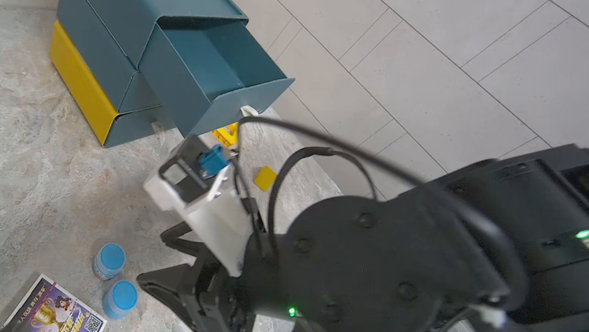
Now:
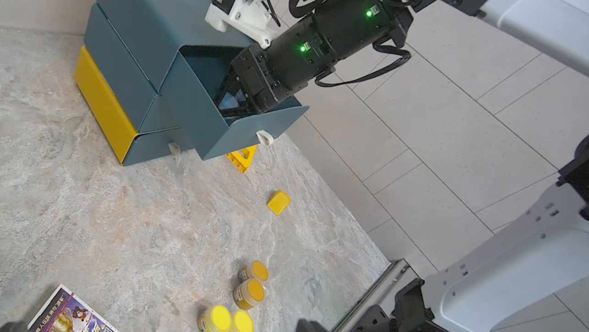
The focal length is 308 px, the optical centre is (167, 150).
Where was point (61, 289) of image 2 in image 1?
[42, 279]
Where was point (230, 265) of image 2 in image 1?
hidden
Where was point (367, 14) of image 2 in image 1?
moved
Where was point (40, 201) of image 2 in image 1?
[17, 189]
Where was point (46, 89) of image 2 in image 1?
[19, 70]
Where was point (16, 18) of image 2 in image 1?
out of view
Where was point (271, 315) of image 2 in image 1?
hidden
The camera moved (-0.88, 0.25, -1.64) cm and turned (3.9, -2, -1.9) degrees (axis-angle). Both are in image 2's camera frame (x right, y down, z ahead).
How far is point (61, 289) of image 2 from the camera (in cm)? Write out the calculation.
Same point in image 1: (42, 279)
Lens distortion: small, but non-square pixels can throw off triangulation
Depth by eye ≈ 33.7 cm
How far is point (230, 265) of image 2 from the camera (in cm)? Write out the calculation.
Same point in image 1: hidden, so can't triangulate
Depth by eye ≈ 46.9 cm
